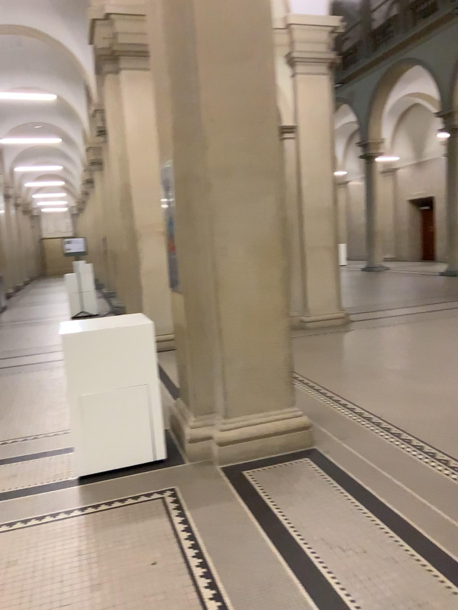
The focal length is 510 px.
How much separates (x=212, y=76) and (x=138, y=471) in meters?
2.66

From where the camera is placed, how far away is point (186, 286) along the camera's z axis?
11.8ft

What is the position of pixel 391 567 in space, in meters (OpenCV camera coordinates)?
(0.72, 1.19, 2.28)

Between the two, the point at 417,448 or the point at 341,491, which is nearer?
the point at 341,491

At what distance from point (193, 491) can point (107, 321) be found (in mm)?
1258

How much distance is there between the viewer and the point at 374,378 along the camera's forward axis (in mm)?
4949

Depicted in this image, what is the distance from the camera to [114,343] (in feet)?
11.1

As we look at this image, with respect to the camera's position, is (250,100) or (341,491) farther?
(250,100)

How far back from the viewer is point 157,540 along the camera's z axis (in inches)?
102

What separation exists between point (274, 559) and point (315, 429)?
162 cm

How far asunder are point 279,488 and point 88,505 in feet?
3.74

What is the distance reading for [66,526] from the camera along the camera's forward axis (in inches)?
110

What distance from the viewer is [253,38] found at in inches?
130

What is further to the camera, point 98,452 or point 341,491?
point 98,452

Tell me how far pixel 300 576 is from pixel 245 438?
1.33 metres

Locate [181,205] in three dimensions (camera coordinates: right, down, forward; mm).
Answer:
(-331, -669, 3449)

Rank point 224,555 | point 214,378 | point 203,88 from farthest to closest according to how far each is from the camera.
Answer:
point 214,378 > point 203,88 > point 224,555

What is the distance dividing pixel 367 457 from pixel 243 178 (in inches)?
80.4

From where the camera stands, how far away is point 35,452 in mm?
3830

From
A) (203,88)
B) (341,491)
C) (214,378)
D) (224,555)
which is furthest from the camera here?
(214,378)

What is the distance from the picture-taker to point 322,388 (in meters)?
4.83

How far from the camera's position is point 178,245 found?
11.6 feet

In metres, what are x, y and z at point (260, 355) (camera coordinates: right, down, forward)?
(0.21, 0.36, 3.56)
